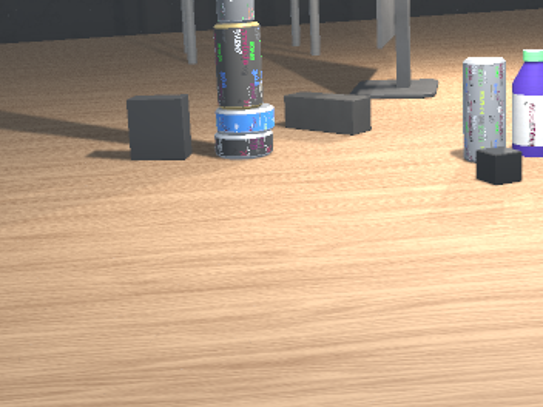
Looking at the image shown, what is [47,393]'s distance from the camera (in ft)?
1.836

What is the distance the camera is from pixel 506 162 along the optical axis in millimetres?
1018

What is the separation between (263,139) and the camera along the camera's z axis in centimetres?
122.1

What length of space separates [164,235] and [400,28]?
3.304ft

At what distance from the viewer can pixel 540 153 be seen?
1150 millimetres

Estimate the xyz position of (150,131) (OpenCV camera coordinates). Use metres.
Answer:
(-0.176, -0.104, 1.232)

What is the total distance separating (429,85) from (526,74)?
2.141 feet

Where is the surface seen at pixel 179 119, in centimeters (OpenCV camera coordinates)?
(-13.2, -12.1, 122.0)

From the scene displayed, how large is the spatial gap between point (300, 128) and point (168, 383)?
896 mm

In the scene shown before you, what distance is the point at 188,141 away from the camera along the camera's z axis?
1.255m

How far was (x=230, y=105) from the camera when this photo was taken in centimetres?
121.0

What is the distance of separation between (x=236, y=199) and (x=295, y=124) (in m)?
0.445

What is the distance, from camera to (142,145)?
123.9cm

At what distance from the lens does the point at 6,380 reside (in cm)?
58.0
